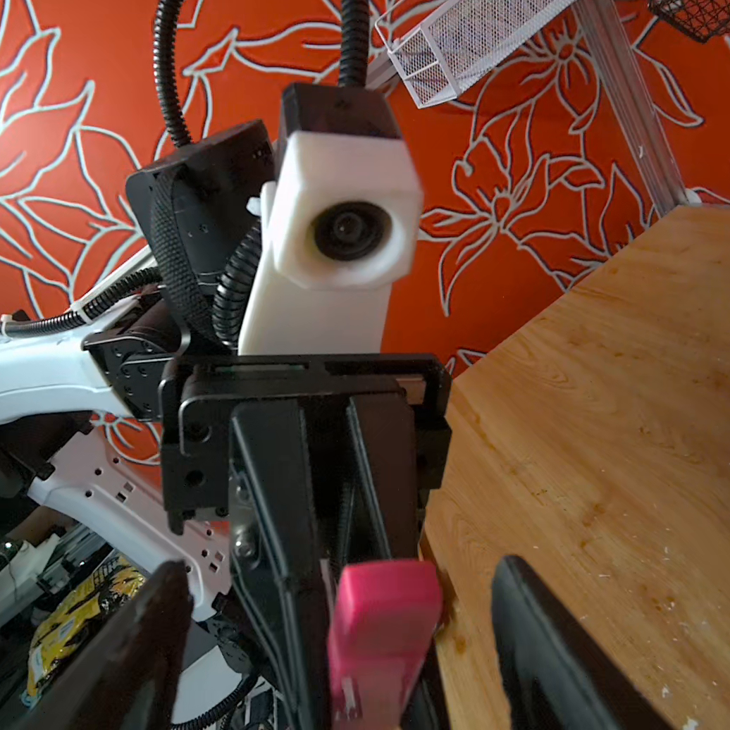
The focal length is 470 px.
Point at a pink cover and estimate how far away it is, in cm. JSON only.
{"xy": [387, 607], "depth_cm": 8.5}
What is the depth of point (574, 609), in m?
0.397
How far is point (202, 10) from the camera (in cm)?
61.7
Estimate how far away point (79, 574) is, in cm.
109.3
